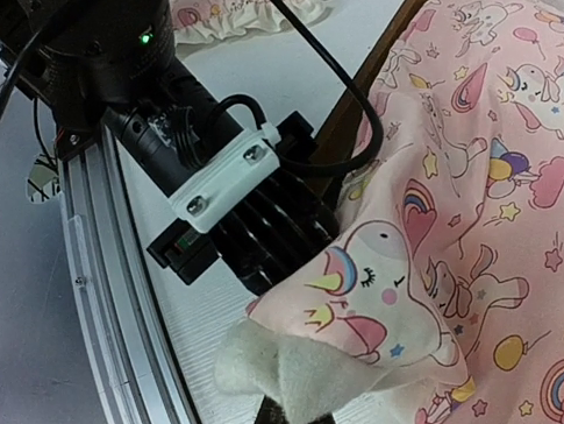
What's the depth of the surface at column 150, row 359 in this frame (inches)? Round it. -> 14 in
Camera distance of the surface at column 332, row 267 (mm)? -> 98 mm
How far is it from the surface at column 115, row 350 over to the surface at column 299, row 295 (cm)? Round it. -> 33 cm
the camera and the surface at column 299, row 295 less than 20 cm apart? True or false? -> true
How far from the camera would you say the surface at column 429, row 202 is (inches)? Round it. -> 6 in
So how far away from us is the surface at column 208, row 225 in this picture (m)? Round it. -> 0.12 m
